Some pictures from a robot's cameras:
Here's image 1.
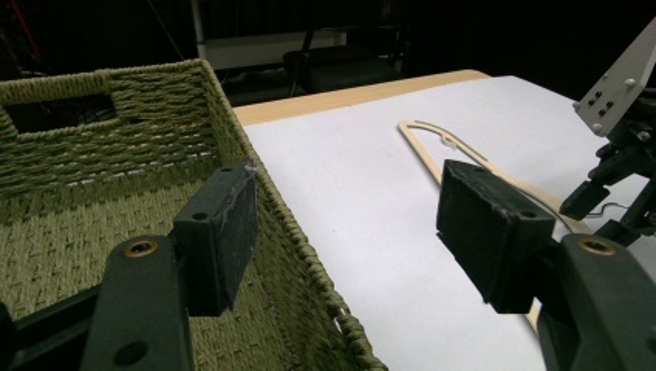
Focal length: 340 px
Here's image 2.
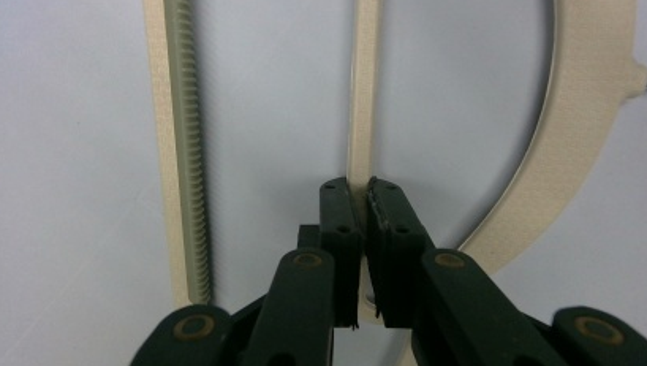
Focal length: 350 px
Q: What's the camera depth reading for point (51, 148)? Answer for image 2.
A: 109 millimetres
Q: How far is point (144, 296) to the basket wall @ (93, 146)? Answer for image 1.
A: 345 millimetres
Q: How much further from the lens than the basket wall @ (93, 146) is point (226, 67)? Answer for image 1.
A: 1433 millimetres
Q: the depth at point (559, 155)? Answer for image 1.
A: 456 millimetres
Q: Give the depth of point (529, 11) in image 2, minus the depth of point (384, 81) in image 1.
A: -1109 millimetres
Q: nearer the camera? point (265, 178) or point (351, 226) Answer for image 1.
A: point (265, 178)
